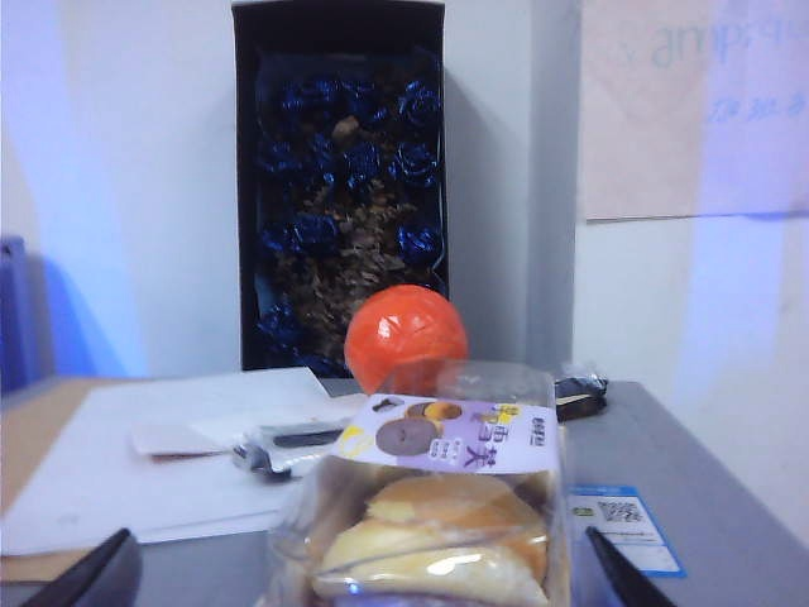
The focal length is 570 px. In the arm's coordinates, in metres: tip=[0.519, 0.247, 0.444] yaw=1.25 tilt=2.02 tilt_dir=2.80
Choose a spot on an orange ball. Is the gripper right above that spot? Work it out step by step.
Orange ball: pixel (407, 339)
Going straight down, the gripper lands: below the picture
Offset right in the picture ≈ 0.003 m
Offset up in the picture ≈ 0.238 m
Picture right, in the arm's axes = (cos(yaw), sin(yaw)) = (cos(1.25), sin(1.25)) = (0.315, 0.949)
Picture up, in the arm's axes = (-sin(yaw), cos(yaw)) = (-0.949, 0.315)
Move = offset right · picture right + offset up · picture up = 0.003 · (0.315, 0.949) + 0.238 · (-0.949, 0.315) = (-0.225, 0.078) m
Target = tip + move = (0.519, 0.247) + (-0.225, 0.078) = (0.294, 0.325) m
Distance to move = √((-0.225)² + 0.078²) = 0.238 m
Lined up (within 0.02 m)? 0.238 ≥ 0.02, so no
